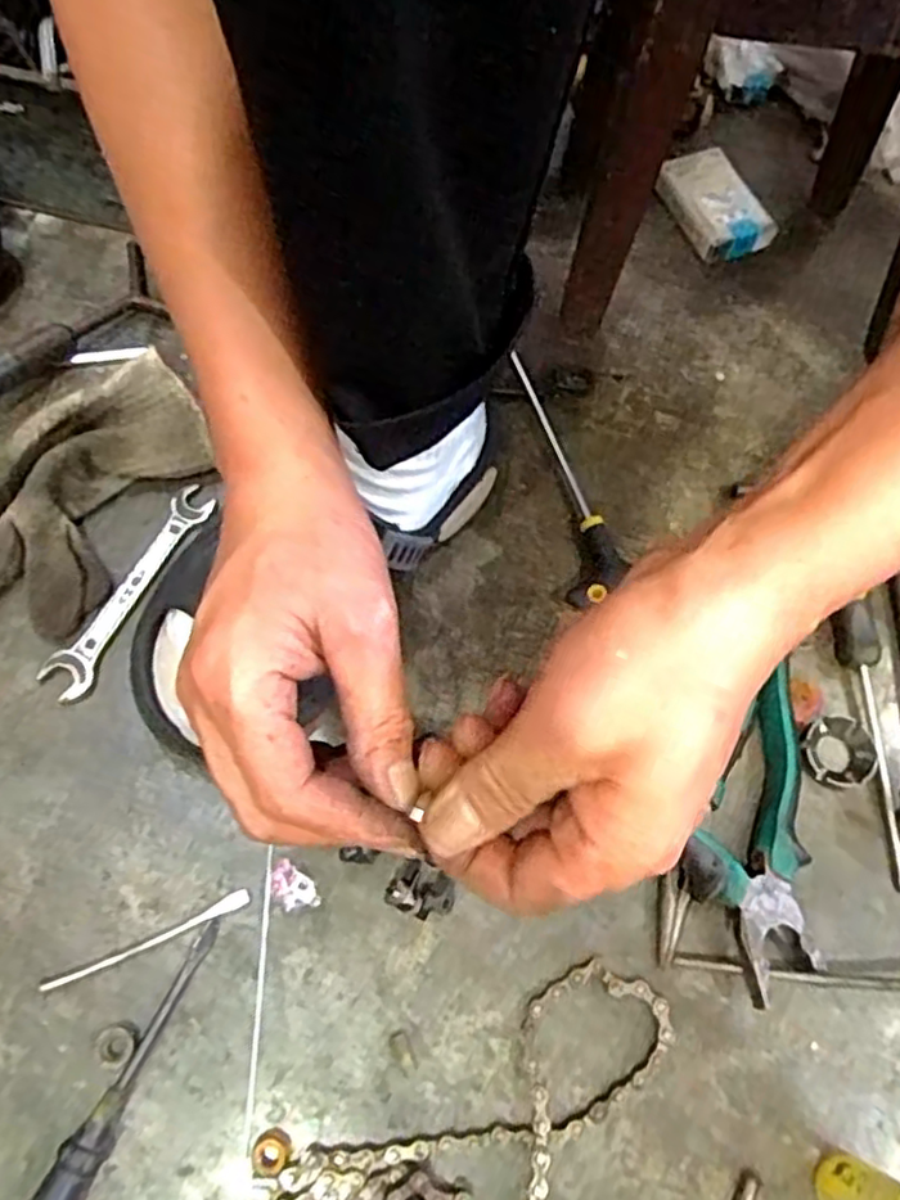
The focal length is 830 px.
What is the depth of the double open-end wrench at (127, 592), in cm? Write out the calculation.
Edges: (217, 495), (58, 702)
Physical size across the line of sight ≈ 15.5 cm
Apparent size = √((217 - 58)² + (702 - 495)²) = 261 px
Distance from the camera = focal length · physical size / apparent size = 830 · 15.5 / 261 = 49.3 cm
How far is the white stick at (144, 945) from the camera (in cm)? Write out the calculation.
Edges: (40, 993), (249, 896)
Physical size across the line of sight ≈ 11.7 cm
Apparent size = √((249 - 40)² + (993 - 896)²) = 230 px
Distance from the camera = focal length · physical size / apparent size = 830 · 11.7 / 230 = 42.2 cm
